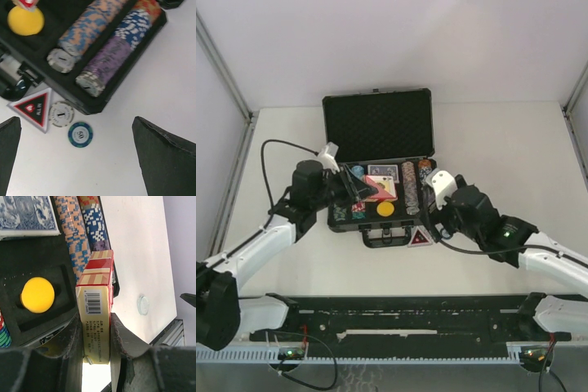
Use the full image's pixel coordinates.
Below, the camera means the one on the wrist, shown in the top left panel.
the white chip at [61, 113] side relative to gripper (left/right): Left
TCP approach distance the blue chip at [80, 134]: 68 millimetres
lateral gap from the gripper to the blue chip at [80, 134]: 5 millimetres to the right
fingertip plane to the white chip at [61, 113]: 92 millimetres
